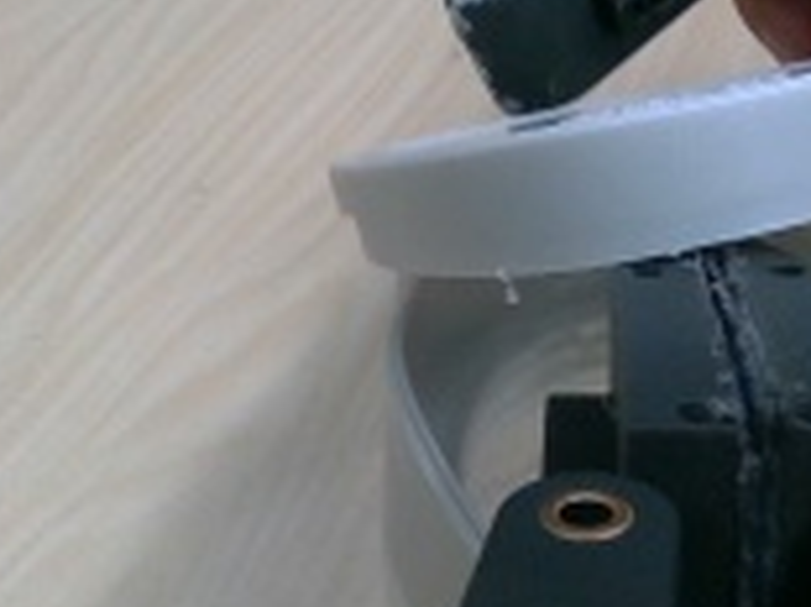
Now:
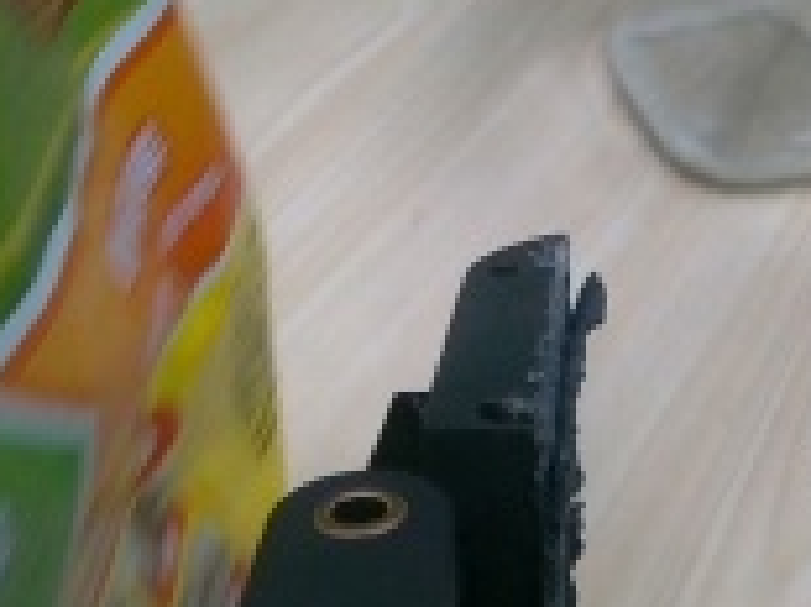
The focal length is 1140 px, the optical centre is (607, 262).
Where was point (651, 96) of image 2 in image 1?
out of view
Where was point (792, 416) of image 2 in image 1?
out of view
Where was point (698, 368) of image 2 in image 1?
out of view
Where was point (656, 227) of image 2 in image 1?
out of view
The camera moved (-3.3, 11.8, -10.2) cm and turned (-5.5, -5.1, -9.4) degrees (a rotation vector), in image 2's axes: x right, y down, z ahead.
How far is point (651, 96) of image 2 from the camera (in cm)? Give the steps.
In image 1: out of view, so can't triangulate
Depth by eye ≈ 30.0 cm
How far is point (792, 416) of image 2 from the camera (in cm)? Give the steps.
In image 1: out of view, so can't triangulate
Depth by eye ≈ 25.5 cm
